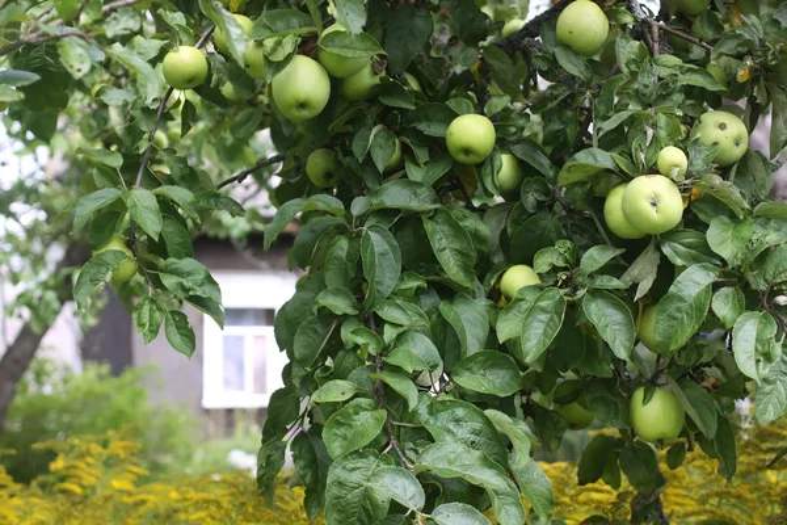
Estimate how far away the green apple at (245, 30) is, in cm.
150.3
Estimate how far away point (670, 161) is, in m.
1.233
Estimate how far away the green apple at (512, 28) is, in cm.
213.5
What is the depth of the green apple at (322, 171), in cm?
159.9
